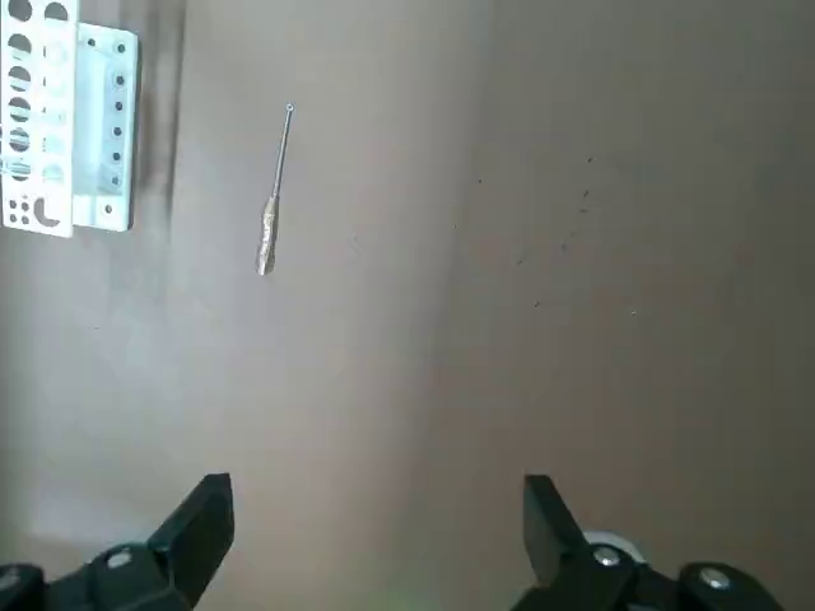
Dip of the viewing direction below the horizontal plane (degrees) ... 78
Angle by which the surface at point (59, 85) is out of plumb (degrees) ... 82
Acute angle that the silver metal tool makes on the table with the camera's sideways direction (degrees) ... 80
